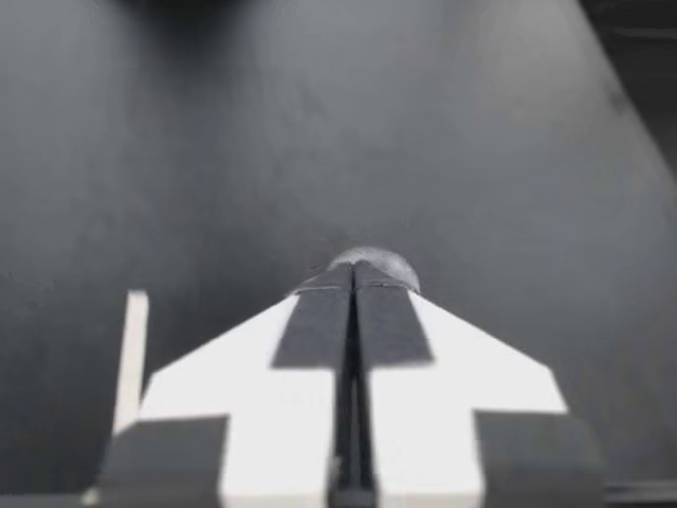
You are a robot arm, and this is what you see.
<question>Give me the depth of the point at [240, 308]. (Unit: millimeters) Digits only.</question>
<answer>325</answer>
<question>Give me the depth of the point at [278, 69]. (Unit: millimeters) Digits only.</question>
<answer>430</answer>
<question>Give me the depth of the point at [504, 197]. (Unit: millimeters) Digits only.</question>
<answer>390</answer>
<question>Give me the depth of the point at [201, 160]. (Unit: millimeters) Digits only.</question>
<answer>378</answer>
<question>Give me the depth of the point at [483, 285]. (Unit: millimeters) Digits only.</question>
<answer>351</answer>
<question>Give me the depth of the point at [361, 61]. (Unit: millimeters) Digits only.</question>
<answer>444</answer>
